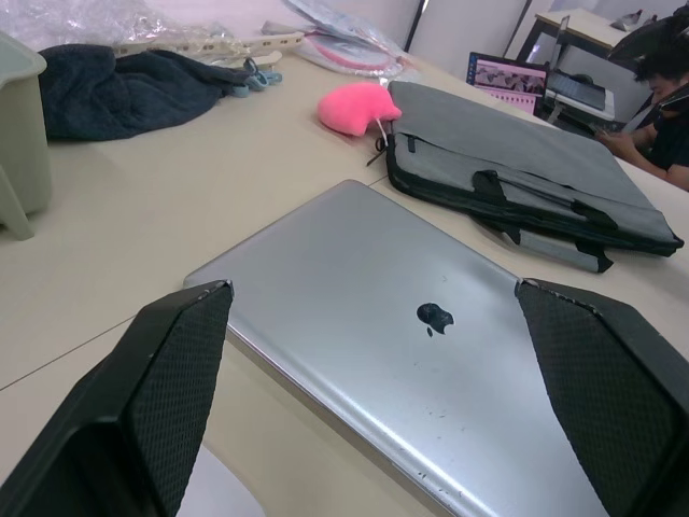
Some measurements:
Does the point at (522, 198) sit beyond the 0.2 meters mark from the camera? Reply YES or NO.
YES.

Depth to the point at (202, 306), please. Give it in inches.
~3.3 inches.

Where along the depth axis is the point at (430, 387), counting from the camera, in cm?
~28.5 centimeters.

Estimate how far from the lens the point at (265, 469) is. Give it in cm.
~22.9 centimeters.

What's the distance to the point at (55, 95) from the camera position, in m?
~0.364 meters.

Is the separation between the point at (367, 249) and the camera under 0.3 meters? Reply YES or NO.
NO.

